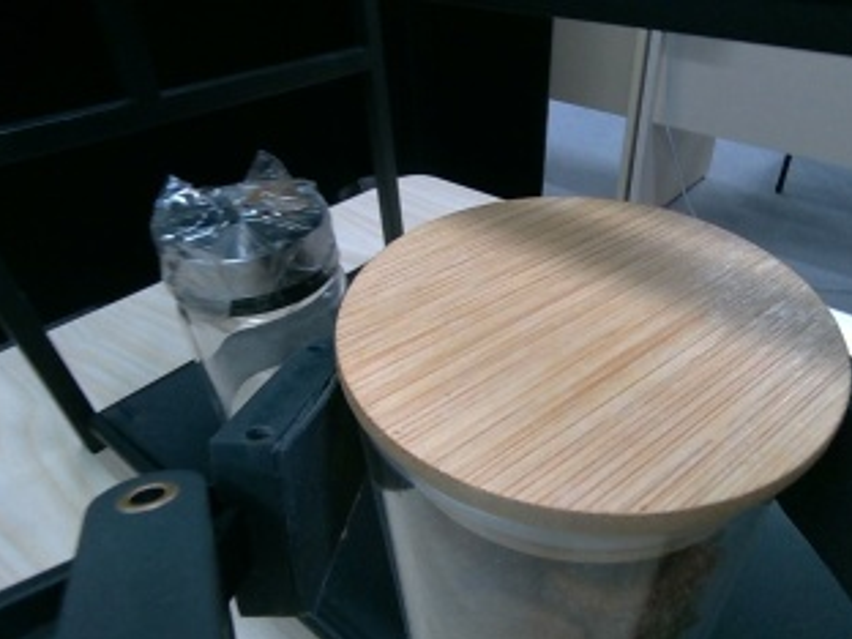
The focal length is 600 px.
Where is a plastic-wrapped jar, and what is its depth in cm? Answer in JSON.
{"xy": [244, 238], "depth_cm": 18.4}
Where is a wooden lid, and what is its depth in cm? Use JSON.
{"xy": [593, 361], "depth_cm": 7.1}
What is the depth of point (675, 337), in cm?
7.5
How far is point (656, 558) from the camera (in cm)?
6.2
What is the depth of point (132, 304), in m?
0.36
